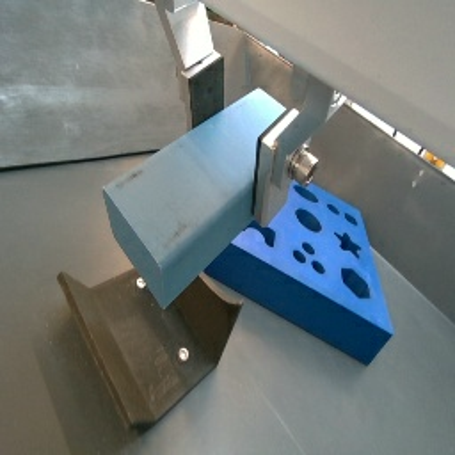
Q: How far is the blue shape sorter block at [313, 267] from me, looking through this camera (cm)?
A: 36.7 cm
